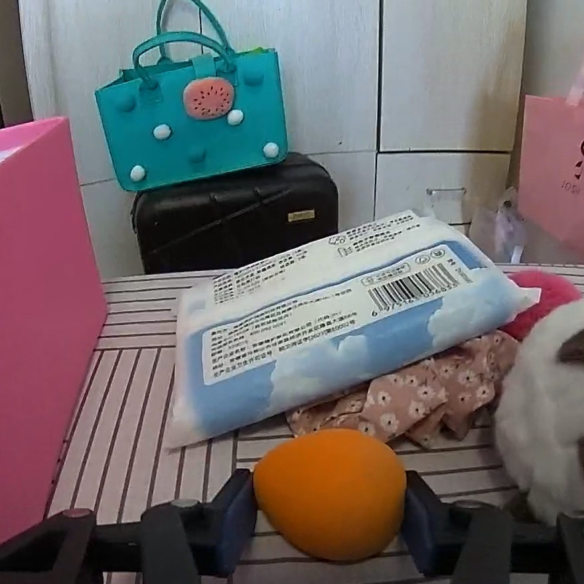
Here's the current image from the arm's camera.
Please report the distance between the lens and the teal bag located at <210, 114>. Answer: Maybe 27.3 in.
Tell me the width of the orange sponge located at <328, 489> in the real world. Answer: My estimate is 1.7 in.
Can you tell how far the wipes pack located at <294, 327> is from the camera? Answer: Estimated at 7.4 in.
